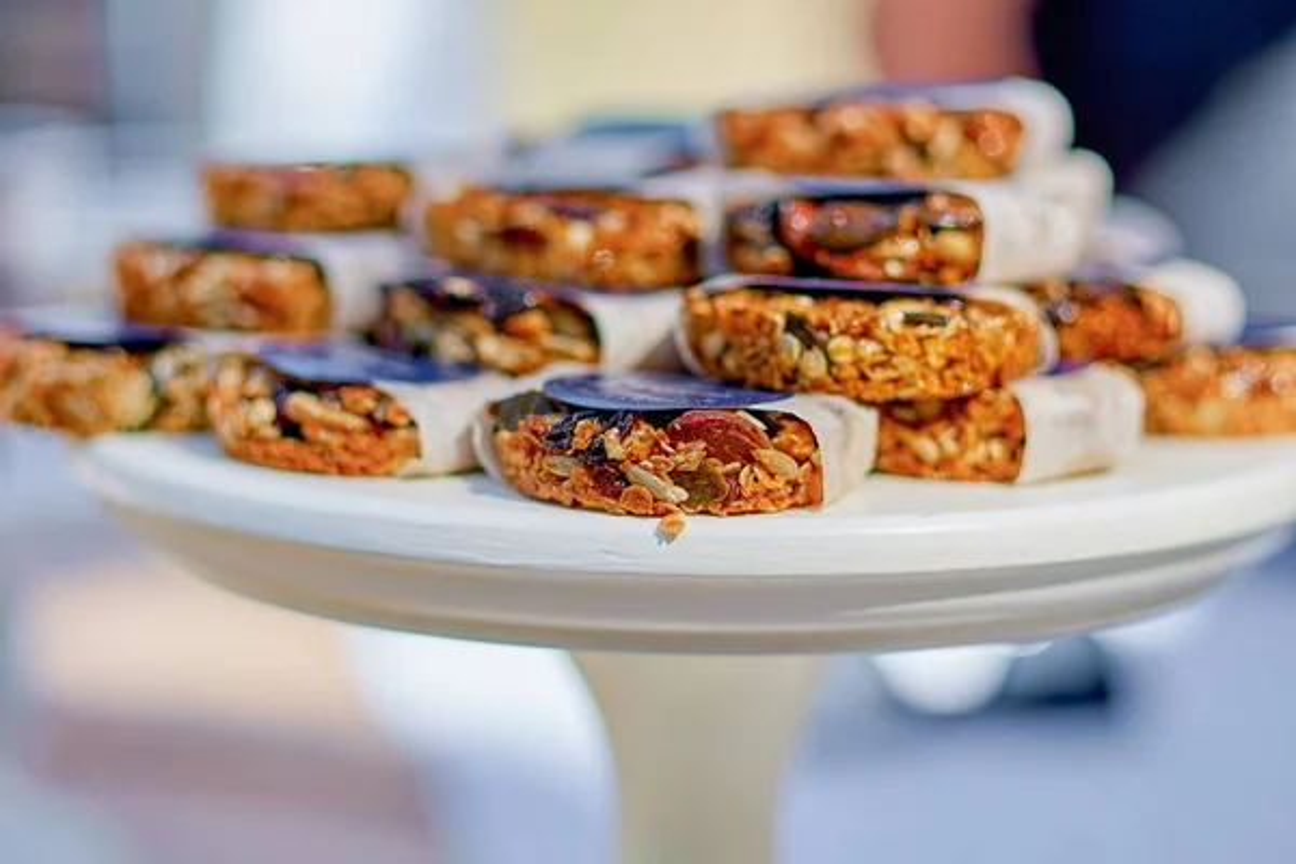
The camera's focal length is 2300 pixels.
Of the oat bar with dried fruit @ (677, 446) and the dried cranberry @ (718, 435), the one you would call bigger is the oat bar with dried fruit.
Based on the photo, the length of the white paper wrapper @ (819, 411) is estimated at 75 millimetres.
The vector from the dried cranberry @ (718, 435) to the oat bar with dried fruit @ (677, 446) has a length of 8 millimetres.
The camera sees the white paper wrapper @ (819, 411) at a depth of 431 millimetres.
